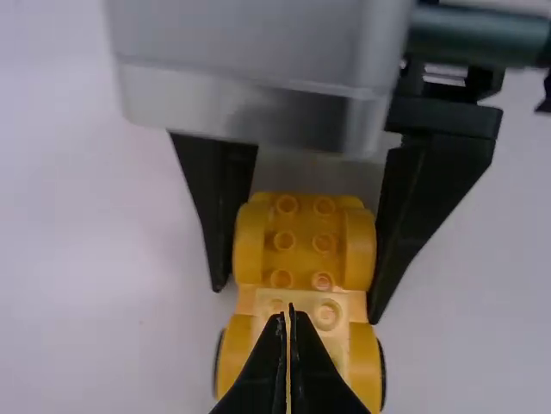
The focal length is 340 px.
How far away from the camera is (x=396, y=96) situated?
0.09m

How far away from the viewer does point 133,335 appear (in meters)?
0.14

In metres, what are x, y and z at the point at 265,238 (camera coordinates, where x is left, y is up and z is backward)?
(0.007, -0.011, -0.126)

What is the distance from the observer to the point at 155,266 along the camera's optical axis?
155 mm

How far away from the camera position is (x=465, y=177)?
0.10 metres

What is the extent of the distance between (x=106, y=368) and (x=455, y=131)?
157 mm

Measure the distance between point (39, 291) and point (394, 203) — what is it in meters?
0.16

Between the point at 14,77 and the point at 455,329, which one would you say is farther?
the point at 14,77

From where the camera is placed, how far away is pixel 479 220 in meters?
0.16

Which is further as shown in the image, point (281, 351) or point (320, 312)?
point (320, 312)

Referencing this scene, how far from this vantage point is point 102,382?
5.35 inches

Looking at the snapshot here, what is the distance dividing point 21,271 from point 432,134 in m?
0.18

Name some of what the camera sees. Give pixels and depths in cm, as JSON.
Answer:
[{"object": "car", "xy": [303, 245], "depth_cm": 12.6}]

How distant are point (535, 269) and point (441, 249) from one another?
43 mm

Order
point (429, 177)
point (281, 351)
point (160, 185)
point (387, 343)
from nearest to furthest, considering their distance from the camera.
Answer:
point (281, 351)
point (429, 177)
point (387, 343)
point (160, 185)

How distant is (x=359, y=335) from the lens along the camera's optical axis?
0.379 feet

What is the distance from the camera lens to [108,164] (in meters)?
0.18

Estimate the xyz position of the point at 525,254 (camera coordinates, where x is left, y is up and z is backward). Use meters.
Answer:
(-0.114, -0.021, -0.156)
